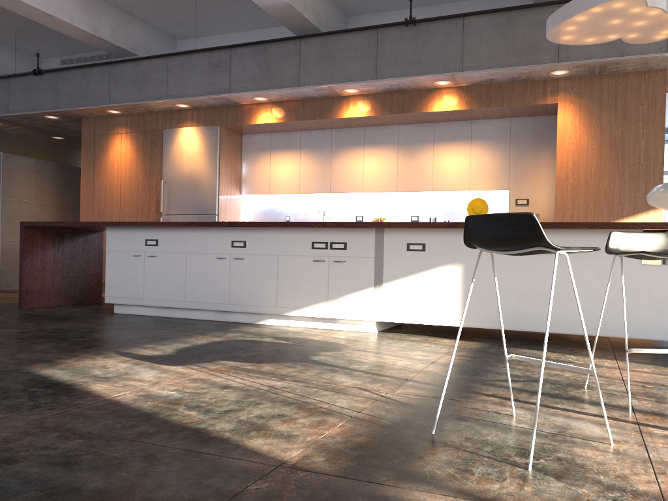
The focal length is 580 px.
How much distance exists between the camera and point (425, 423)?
2326 mm

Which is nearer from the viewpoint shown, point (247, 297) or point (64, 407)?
point (64, 407)

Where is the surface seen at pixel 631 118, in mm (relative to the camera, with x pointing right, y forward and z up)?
(2923, 6183, 1549)

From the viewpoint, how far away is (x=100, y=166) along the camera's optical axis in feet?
29.1

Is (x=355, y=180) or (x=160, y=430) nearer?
(x=160, y=430)

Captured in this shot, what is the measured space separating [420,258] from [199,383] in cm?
244

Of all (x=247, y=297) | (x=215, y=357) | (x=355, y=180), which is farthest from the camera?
(x=355, y=180)

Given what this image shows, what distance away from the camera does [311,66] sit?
702cm

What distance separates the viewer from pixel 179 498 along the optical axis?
1.56 m

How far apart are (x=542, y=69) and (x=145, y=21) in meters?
5.64

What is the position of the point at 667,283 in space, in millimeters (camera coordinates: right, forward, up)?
(2242, 4199, -148)

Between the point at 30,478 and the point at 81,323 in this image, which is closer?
the point at 30,478

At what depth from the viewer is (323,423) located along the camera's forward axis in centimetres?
229

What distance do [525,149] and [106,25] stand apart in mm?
5729

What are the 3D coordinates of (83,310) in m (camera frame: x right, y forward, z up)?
(-3.03, 6.35, -0.52)

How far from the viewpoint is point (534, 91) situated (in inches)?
258

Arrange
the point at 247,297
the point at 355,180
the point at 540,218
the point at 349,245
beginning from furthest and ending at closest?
the point at 355,180, the point at 540,218, the point at 247,297, the point at 349,245

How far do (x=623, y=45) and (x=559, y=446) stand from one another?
5041mm

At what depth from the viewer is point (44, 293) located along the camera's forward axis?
21.8 feet

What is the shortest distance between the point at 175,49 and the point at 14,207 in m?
3.59

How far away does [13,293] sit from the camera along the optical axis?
8.37 meters

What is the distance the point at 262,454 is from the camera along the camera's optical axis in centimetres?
191

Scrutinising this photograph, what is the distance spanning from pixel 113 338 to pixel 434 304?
2.54 m
